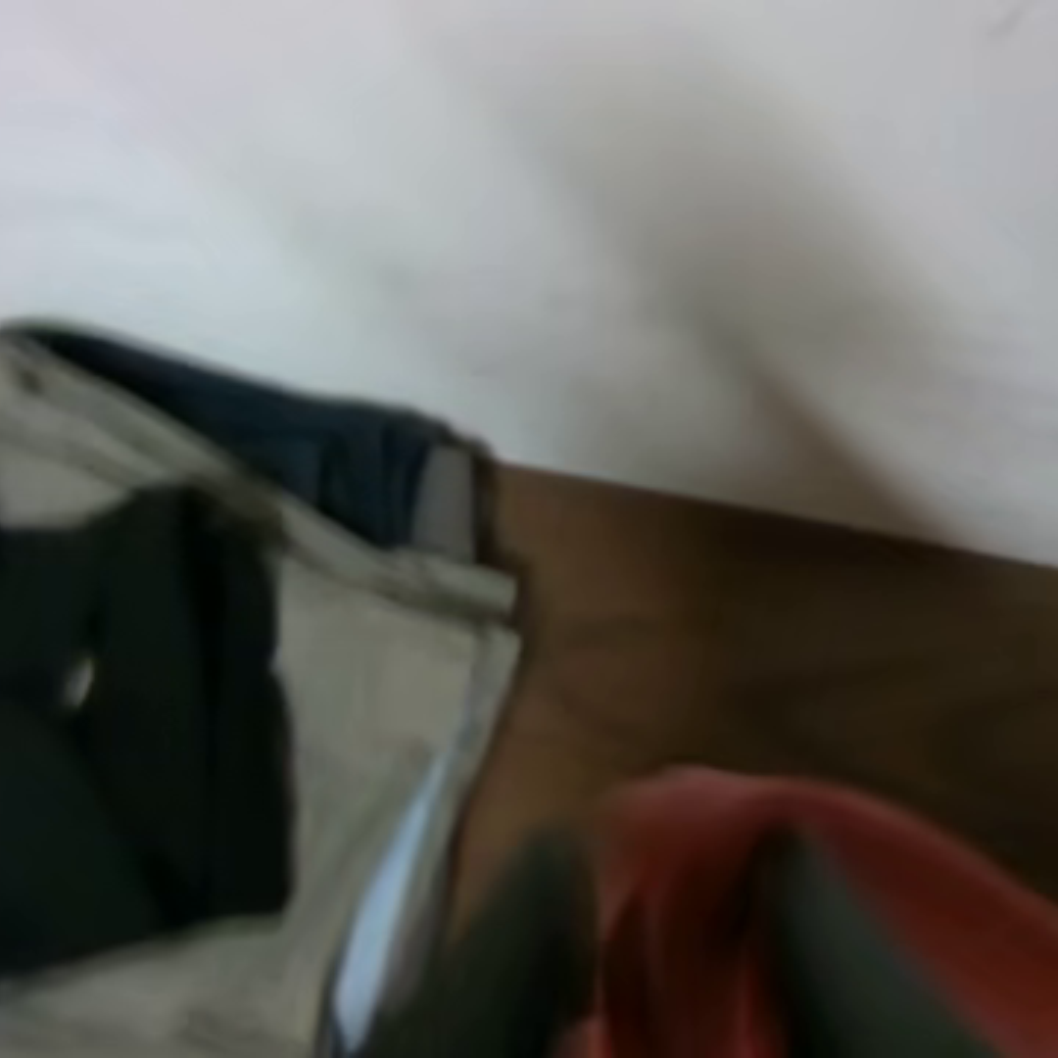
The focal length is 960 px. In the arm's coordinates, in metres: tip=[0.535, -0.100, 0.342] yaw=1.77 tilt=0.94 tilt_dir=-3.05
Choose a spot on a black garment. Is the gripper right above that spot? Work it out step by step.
Black garment: at (1, 709)
Going straight down, the gripper lands at: (541, 985)
Error right in the image ≈ -0.180 m
Error up in the image ≈ 0.072 m
Image right, in the arm's axes = (cos(yaw), sin(yaw)) = (cos(1.77), sin(1.77)) = (-0.198, 0.980)
Image up, in the arm's axes = (-sin(yaw), cos(yaw)) = (-0.980, -0.198)
Move = error right * image right + error up * image up = -0.180 * (-0.198, 0.980) + 0.072 * (-0.980, -0.198) = (-0.035, -0.191) m
New position = tip + move = (0.535, -0.100) + (-0.035, -0.191) = (0.500, -0.291) m
Distance to move = sqrt((-0.035)^2 + (-0.191)^2) = 0.194 m
Lined up (within 0.02 m)? 0.194 >= 0.02, so no
